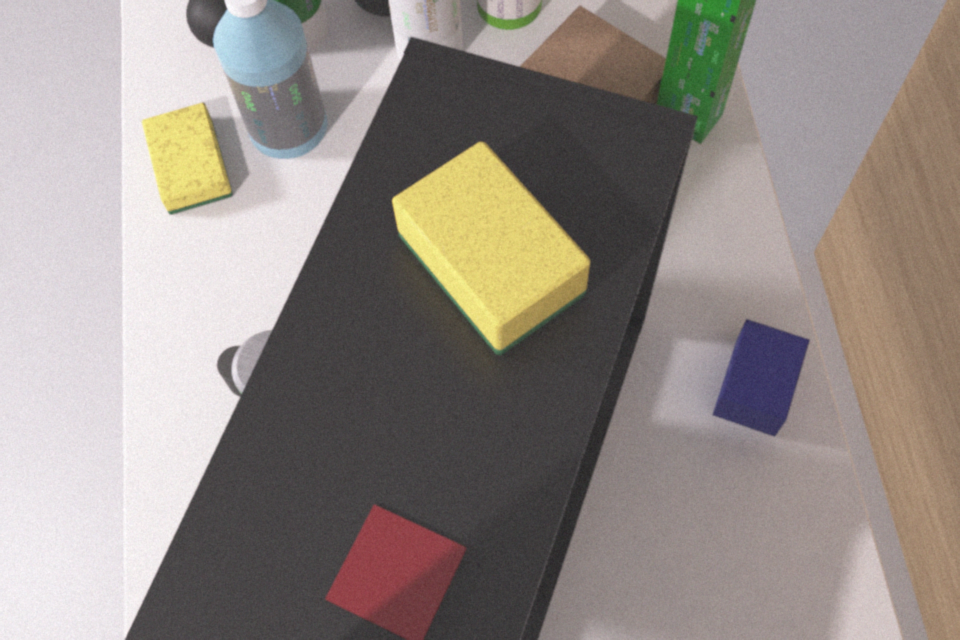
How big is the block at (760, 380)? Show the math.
True span: about 7.6 cm
Edge pixels: (746, 426), (777, 329)
Apparent span = sqrt((777 - 746)^2 + (426 - 329)^2) = 102 px
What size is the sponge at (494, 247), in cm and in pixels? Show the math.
True span: about 9.6 cm
Edge pixels: (433, 173), (552, 318)
Apparent span = sqrt((552 - 433)^2 + (318 - 173)^2) = 188 px
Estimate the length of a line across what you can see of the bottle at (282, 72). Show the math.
True span: about 6.7 cm
Edge pixels: (230, 87), (312, 64)
Apparent span = sqrt((312 - 230)^2 + (87 - 64)^2) = 85 px
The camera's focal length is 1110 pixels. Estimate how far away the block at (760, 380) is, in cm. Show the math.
Depth = focal length * true span / apparent span = 1110 * 7.6 / 102 = 82.7 cm
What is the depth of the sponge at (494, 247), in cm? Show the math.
Depth = focal length * true span / apparent span = 1110 * 9.6 / 188 = 56.7 cm
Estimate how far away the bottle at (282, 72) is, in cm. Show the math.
Depth = focal length * true span / apparent span = 1110 * 6.7 / 85 = 87.5 cm
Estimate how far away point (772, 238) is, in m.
0.910
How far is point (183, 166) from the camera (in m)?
0.926
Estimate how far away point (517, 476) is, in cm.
54.2
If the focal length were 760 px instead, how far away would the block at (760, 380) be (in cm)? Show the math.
Depth = focal length * true span / apparent span = 760 * 7.6 / 102 = 56.6 cm
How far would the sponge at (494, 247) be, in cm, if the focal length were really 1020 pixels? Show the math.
Depth = focal length * true span / apparent span = 1020 * 9.6 / 188 = 52.1 cm
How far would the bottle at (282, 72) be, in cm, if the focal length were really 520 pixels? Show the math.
Depth = focal length * true span / apparent span = 520 * 6.7 / 85 = 41.0 cm
